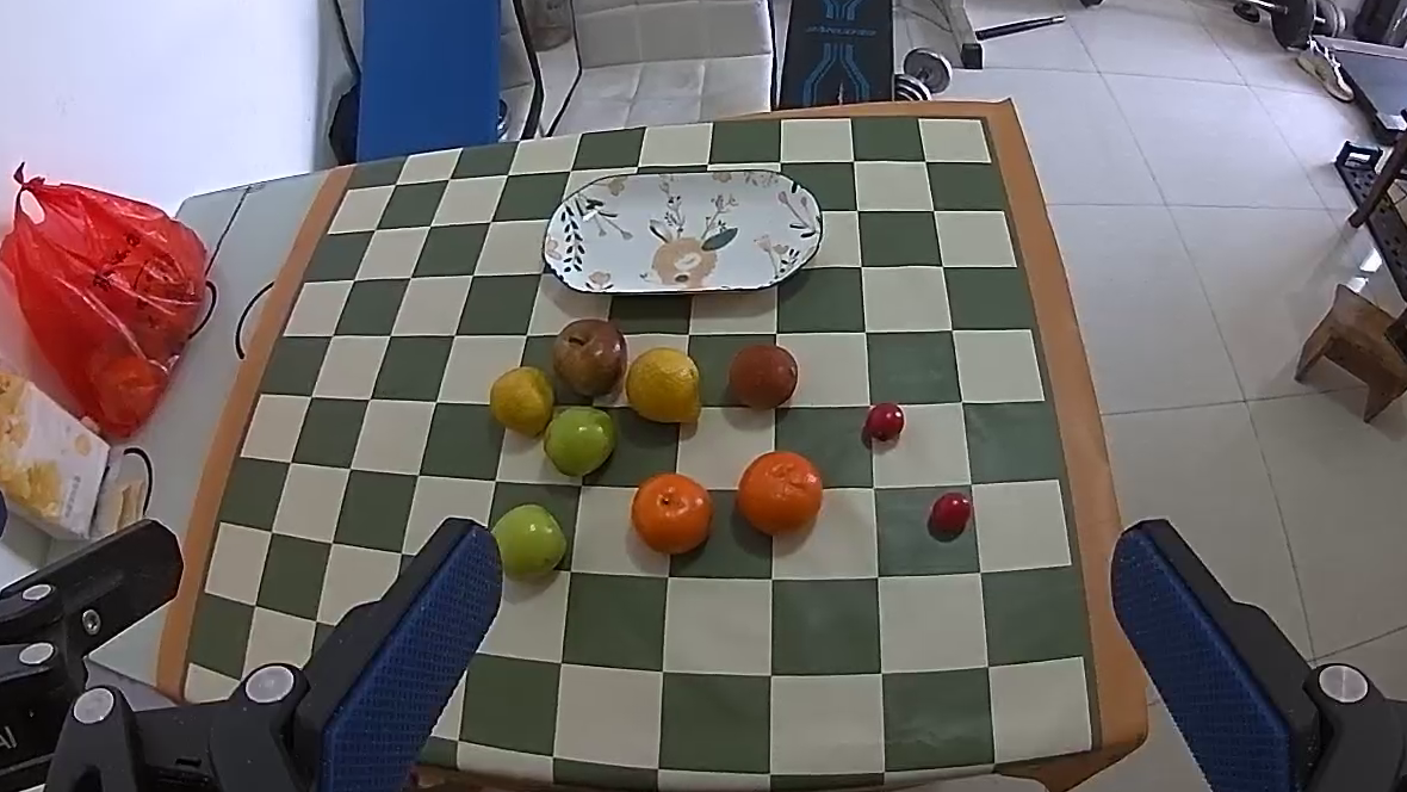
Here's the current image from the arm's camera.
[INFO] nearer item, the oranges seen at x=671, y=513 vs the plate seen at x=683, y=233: oranges
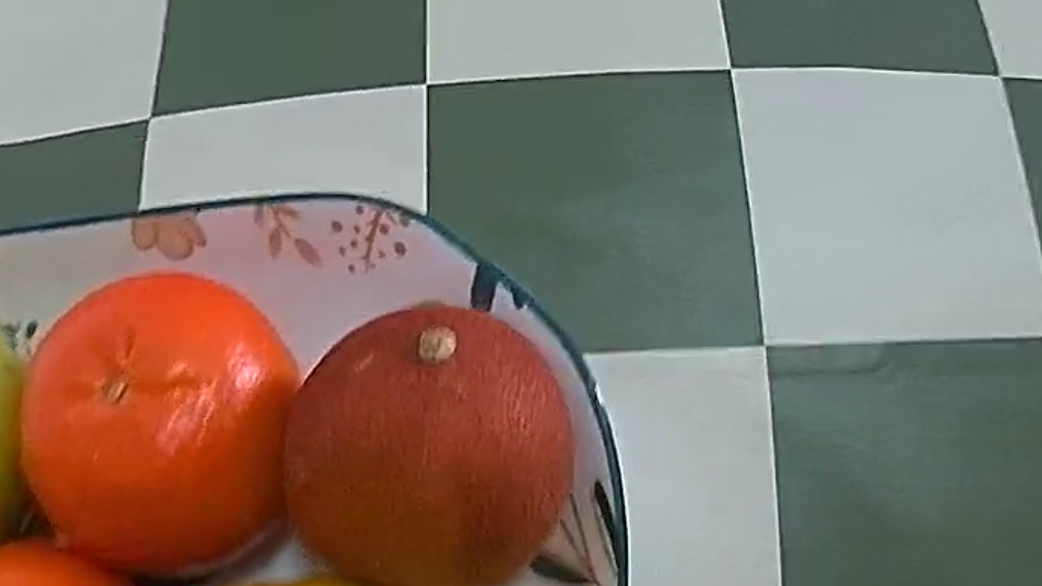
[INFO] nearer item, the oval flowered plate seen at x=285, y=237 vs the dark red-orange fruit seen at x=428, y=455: dark red-orange fruit
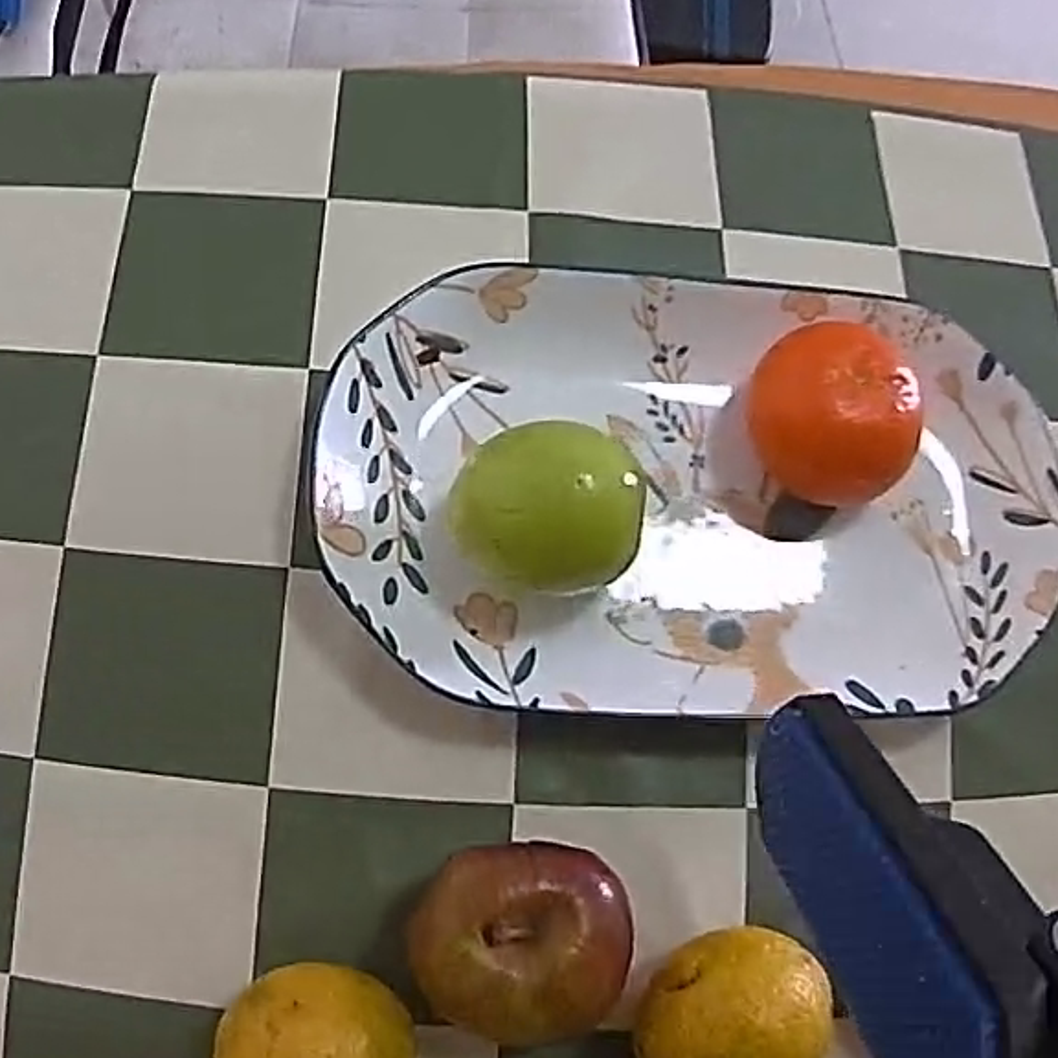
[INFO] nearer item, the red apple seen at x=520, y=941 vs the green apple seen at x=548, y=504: red apple
